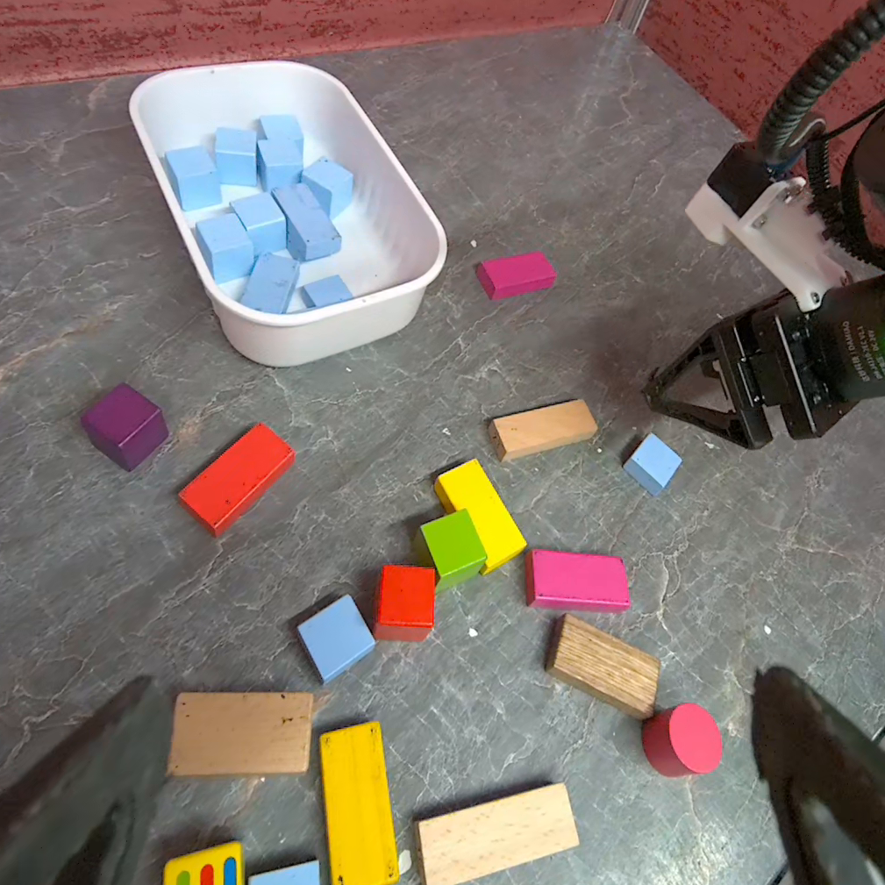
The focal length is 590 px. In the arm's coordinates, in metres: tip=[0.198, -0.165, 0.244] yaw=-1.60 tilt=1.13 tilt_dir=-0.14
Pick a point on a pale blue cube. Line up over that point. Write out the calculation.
Pale blue cube: at (652, 467)
Spot straight below the gripper: (348, 795)
Error right in the picture ≈ 0.190 m
Error up in the picture ≈ 0.181 m
Picture right, in the arm's axes = (cos(yaw), sin(yaw)) = (cos(-1.60), sin(-1.60)) = (-0.029, -1.000)
Picture up, in the arm's axes = (-sin(yaw), cos(yaw)) = (1.000, -0.029)
Move = error right × picture right + error up × picture up = 0.190 × (-0.029, -1.000) + 0.181 × (1.000, -0.029) = (0.175, -0.195) m
New position = tip + move = (0.198, -0.165) + (0.175, -0.195) = (0.373, -0.360) m
Length of the move = √(0.175² + (-0.195)²) = 0.262 m
Lined up before moving (within 0.02 m)? 0.262 ≥ 0.02, so no
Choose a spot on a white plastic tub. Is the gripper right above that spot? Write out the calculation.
White plastic tub: at (388, 258)
Spot straight below the gripper: (348, 795)
Error right in the picture ≈ -0.006 m (measured parallel to the ground, though from here the point appears right of the landing spot)
Error up in the picture ≈ 0.337 m
Picture right, in the arm's axes = (cos(yaw), sin(yaw)) = (cos(-1.60), sin(-1.60)) = (-0.029, -1.000)
Picture up, in the arm's axes = (-sin(yaw), cos(yaw)) = (1.000, -0.029)
Move = error right × picture right + error up × picture up = -0.006 × (-0.029, -1.000) + 0.337 × (1.000, -0.029) = (0.337, -0.004) m
New position = tip + move = (0.198, -0.165) + (0.337, -0.004) = (0.535, -0.169) m
Length of the move = √(0.337² + (-0.004)²) = 0.337 m
Lined up (within 0.02 m)? 0.337 ≥ 0.02, so no
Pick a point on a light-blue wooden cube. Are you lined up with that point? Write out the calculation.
Light-blue wooden cube: at (189, 167)
Spot straight below the gripper: (348, 795)
Error right in the picture ≈ -0.161 m
Error up in the picture ≈ 0.361 m
Picture right, in the arm's axes = (cos(yaw), sin(yaw)) = (cos(-1.60), sin(-1.60)) = (-0.029, -1.000)
Picture up, in the arm's axes = (-sin(yaw), cos(yaw)) = (1.000, -0.029)
Move = error right × picture right + error up × picture up = -0.161 × (-0.029, -1.000) + 0.361 × (1.000, -0.029) = (0.366, 0.151) m
New position = tip + move = (0.198, -0.165) + (0.366, 0.151) = (0.564, -0.014) m
Length of the move = √(0.366² + 0.151²) = 0.396 m
Lined up (within 0.02 m)? 0.396 ≥ 0.02, so no
